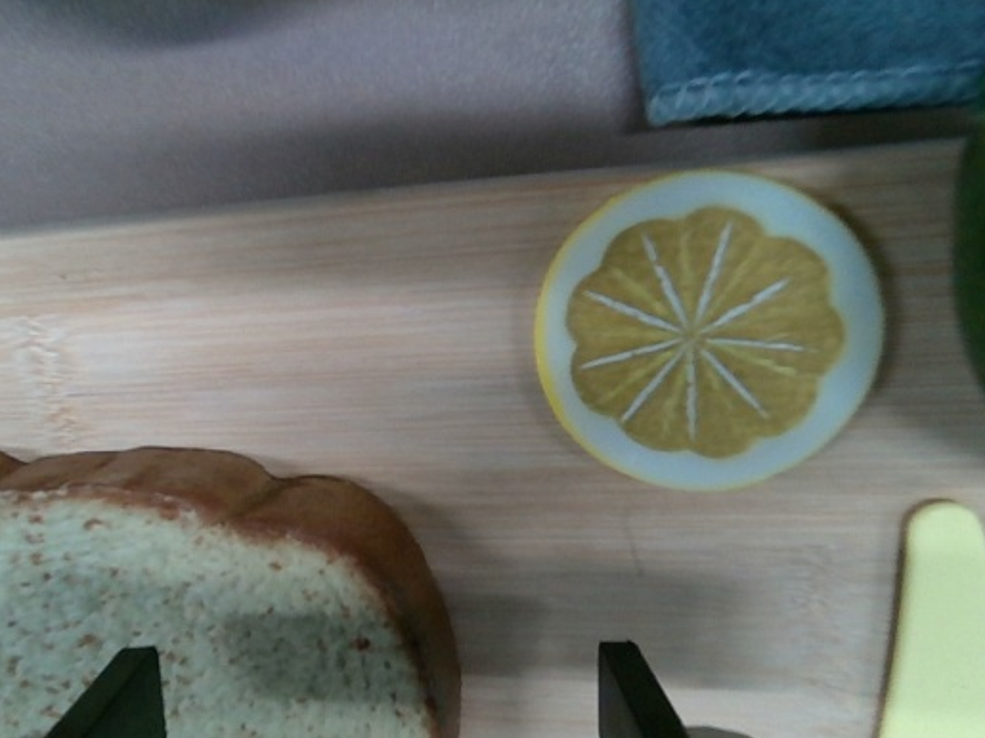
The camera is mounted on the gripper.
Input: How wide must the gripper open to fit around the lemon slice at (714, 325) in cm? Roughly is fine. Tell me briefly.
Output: Measured across, the lemon slice at (714, 325) comes to 6cm.
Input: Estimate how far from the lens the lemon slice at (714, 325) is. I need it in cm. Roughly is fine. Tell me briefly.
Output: From the viewpoint of this photo, the lemon slice at (714, 325) is 13cm away.
